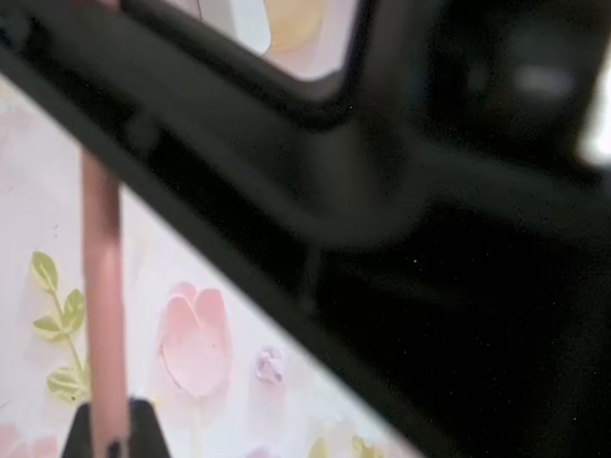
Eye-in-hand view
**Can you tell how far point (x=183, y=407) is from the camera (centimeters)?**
39.3 centimetres

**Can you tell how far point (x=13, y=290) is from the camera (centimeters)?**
33.5 centimetres

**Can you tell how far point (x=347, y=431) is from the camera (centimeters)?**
46.4 centimetres

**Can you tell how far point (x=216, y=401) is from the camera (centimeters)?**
40.8 centimetres

